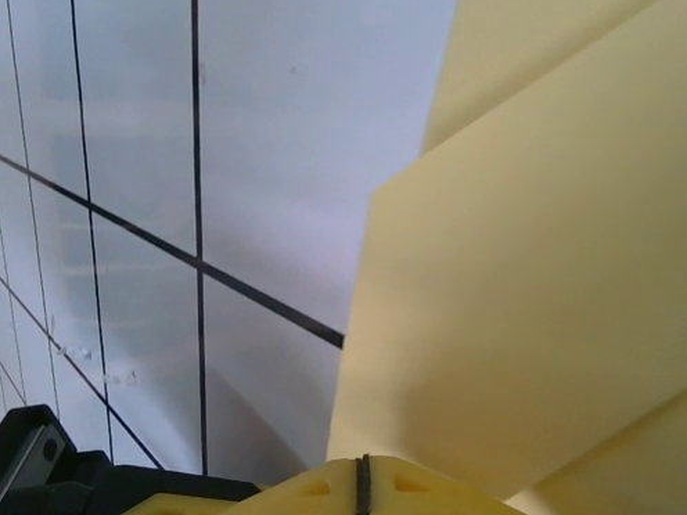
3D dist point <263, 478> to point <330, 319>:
7 cm
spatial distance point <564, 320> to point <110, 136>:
19 cm
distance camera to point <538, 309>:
8 cm
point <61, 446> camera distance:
16 cm
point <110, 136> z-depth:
21 cm
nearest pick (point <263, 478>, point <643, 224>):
Point <643, 224>
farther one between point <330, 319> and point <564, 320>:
Point <330, 319>
